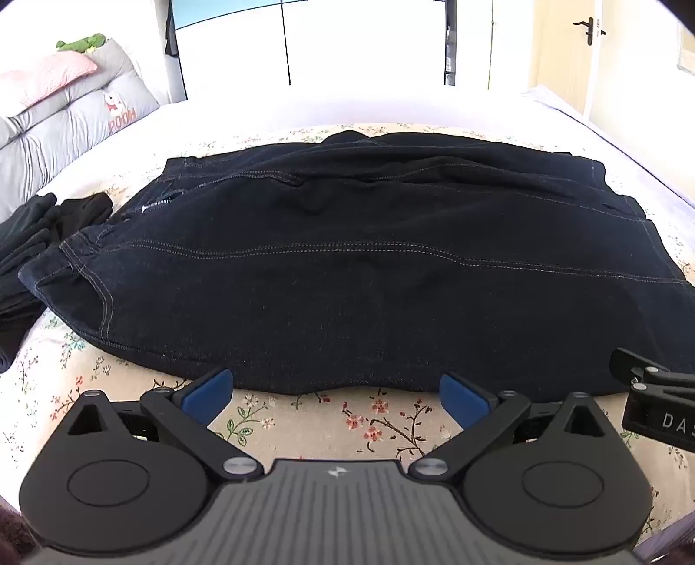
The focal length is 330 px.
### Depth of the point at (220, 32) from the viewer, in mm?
1301

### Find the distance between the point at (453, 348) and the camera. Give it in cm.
19.9

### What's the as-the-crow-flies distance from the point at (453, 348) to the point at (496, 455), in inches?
5.6

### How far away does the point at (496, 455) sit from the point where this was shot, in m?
0.062

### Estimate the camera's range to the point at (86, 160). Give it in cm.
72.6

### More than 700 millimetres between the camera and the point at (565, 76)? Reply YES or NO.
YES

